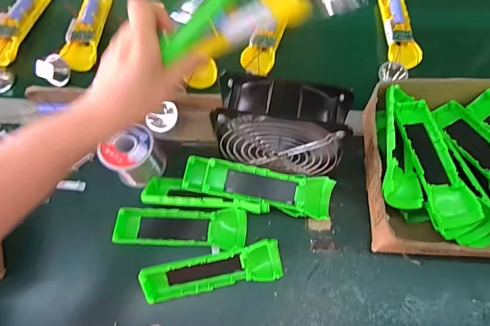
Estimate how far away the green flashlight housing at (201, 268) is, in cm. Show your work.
Endpoints: (139, 285), (280, 257)
Physical span ≈ 17.0 cm
Span in the image = √((280 − 139)² + (285 − 257)²) = 144 px
Focal length ≈ 340 px
Distance from the camera = focal length × physical span ÷ span in the image = 340 × 17.0 ÷ 144 = 40.1 cm
